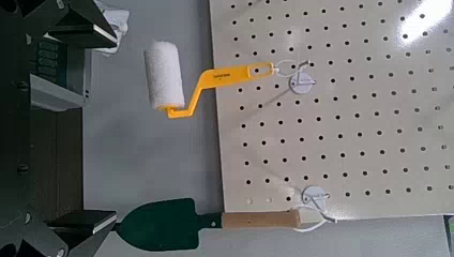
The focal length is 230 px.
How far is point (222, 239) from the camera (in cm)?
38.1
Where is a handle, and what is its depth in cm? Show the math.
Pixel: (277, 218)
Edges: (222, 218), (299, 218)
Apparent span = 299 - 222 = 77 px
True span: about 8.7 cm
Depth = focal length * true span / apparent span = 230 * 8.7 / 77 = 26.0 cm
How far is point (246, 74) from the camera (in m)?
0.288
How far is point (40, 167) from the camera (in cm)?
36.7
